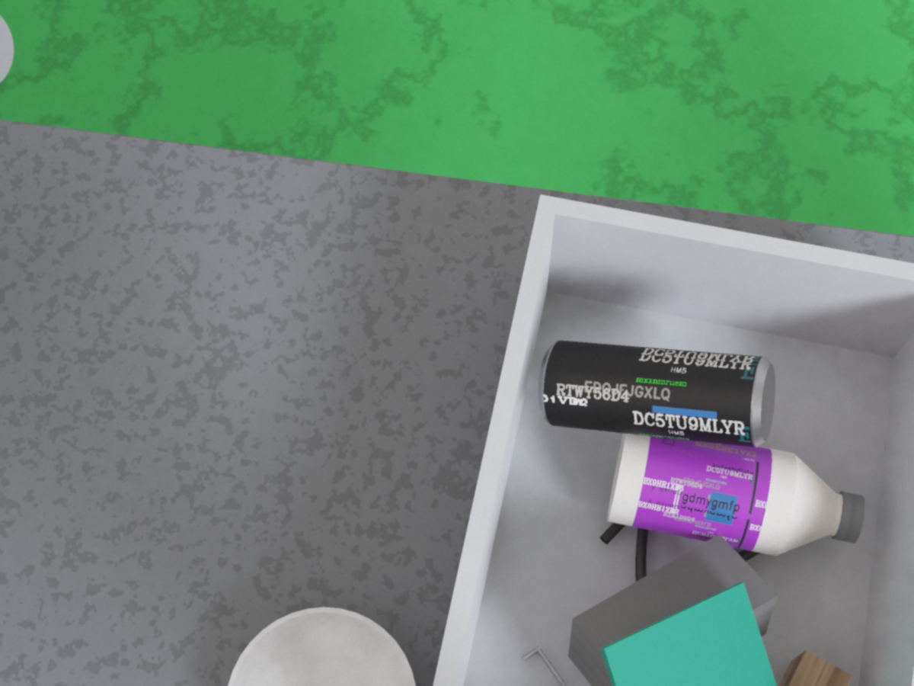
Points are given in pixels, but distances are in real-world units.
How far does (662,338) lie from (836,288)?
0.13 m

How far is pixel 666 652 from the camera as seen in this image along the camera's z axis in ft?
2.47

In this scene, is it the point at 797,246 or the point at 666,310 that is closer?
the point at 797,246

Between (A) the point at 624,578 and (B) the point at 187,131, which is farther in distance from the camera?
(B) the point at 187,131

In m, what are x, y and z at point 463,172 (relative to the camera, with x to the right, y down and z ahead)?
(0.009, -0.233, 1.871)

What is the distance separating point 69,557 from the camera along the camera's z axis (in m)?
0.88

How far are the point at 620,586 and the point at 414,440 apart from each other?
164mm

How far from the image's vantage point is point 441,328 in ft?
3.07

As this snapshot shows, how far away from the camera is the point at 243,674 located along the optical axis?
0.83 metres

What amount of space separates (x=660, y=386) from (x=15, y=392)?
437 millimetres

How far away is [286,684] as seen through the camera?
845mm

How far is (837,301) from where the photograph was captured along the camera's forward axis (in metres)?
0.86

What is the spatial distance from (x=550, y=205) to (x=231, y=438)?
265 millimetres

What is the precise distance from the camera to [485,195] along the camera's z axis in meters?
0.97

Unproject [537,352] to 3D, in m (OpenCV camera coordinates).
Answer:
(0.054, 0.006, 0.924)

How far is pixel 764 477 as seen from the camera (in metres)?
0.82

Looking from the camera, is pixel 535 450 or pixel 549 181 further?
pixel 549 181

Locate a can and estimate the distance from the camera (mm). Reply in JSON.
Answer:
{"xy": [658, 392], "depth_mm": 793}
